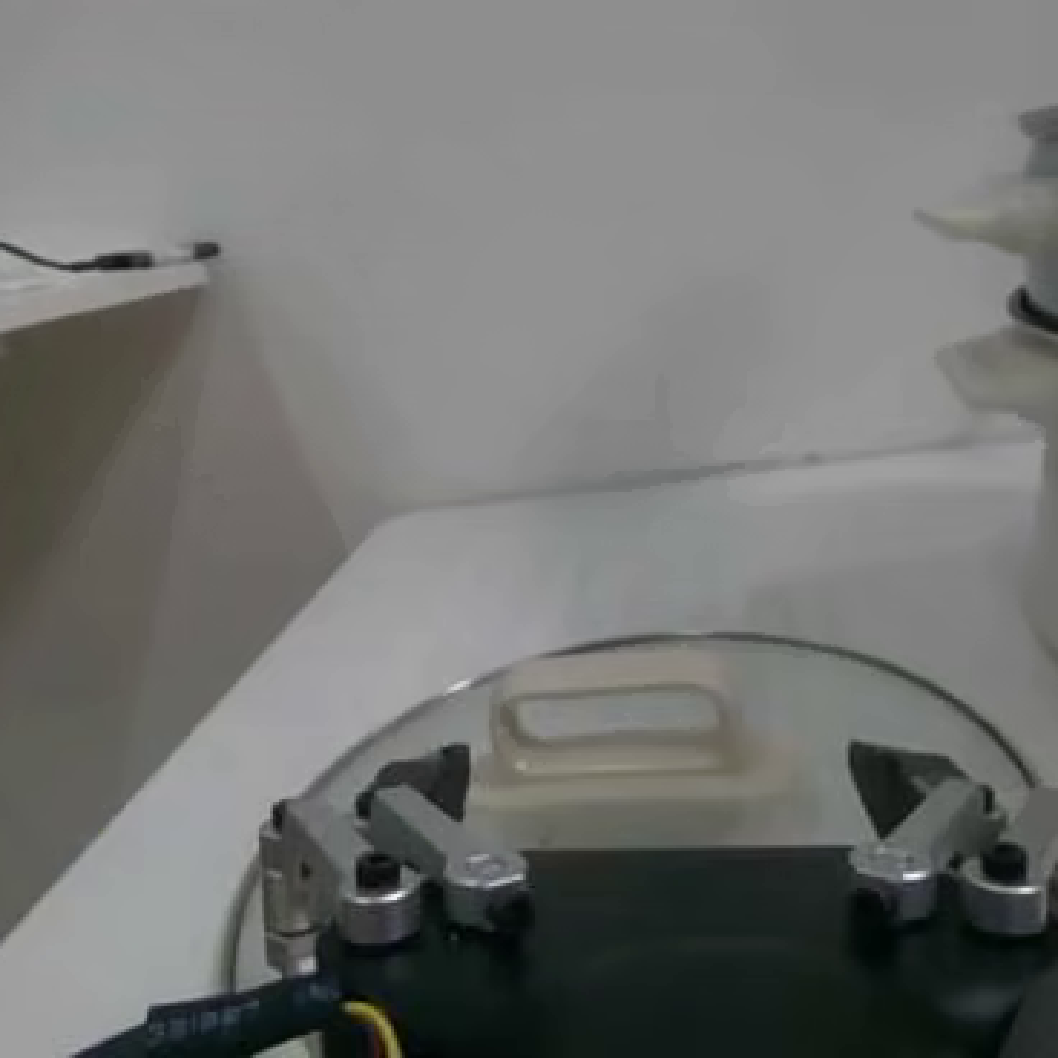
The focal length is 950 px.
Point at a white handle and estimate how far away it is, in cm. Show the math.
Location: (1010, 372)
Edge pixels: (1007, 411), (1028, 337)
Size in pixels = √((1028 − 1007)² + (411 − 337)²) = 77 px
Real size ≈ 2.9 cm
Depth = focal length × real size / size in pixels = 950 × 2.9 / 77 = 35.8 cm
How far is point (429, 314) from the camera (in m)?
0.69
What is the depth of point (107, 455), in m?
0.74
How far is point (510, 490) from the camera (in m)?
0.72
